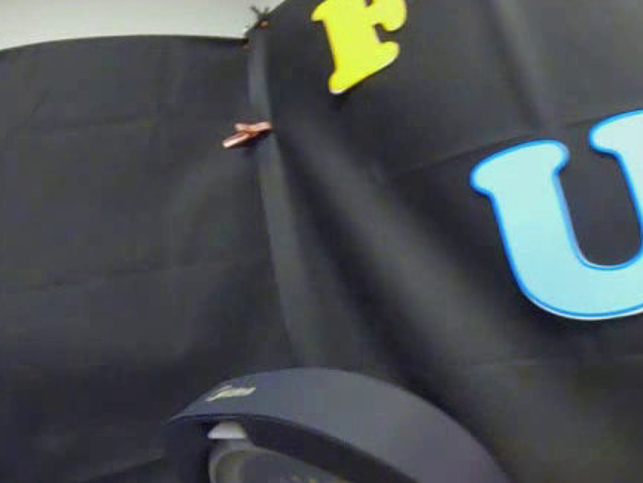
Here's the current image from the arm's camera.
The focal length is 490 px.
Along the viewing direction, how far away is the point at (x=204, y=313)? I'd say 111.6 centimeters.
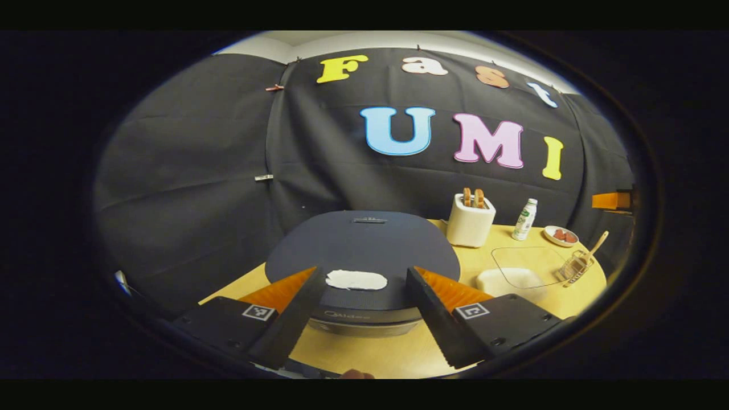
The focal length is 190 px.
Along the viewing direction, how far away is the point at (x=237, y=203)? I'd say 78.3 centimeters.
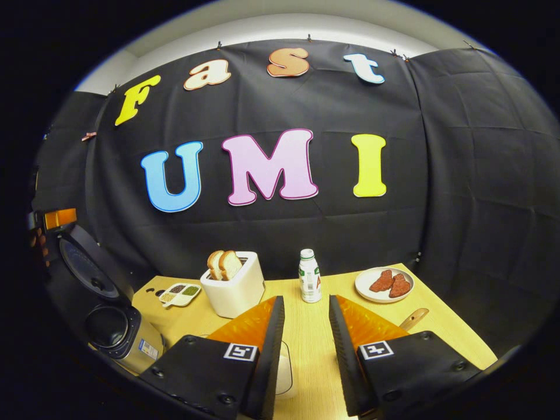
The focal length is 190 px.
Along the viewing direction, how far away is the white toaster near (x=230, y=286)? I'd say 43.5 centimeters.
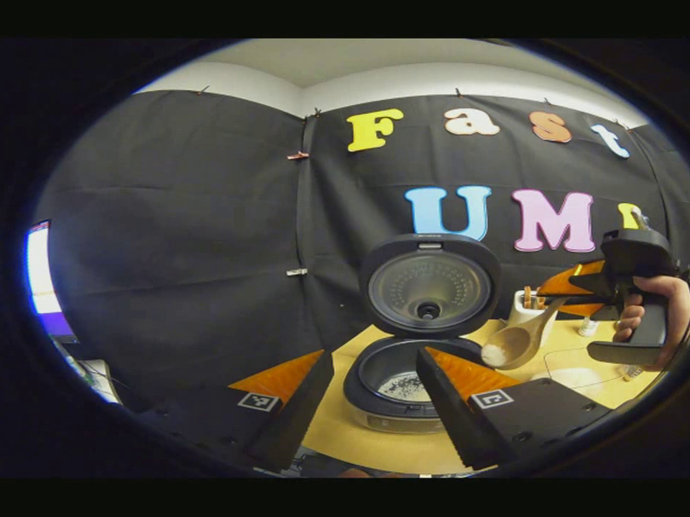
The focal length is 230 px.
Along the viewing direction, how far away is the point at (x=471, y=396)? I'd say 6.8 centimeters.
